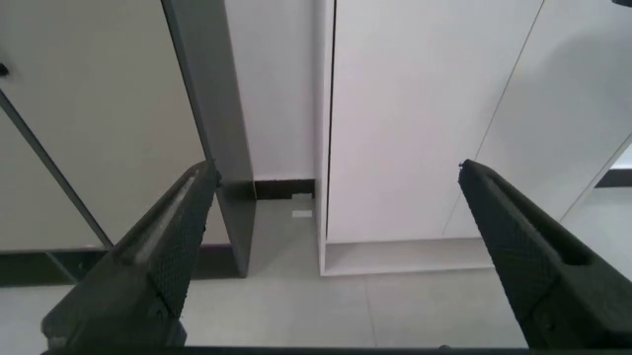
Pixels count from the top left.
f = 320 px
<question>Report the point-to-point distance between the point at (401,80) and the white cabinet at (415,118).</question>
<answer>2.0 inches.</answer>
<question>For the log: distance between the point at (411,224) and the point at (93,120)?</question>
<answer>16.7 inches.</answer>
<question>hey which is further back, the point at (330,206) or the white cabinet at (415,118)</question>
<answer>The point at (330,206).</answer>
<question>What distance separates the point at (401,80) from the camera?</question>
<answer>12.7 inches.</answer>
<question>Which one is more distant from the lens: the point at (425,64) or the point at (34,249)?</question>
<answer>The point at (34,249).</answer>
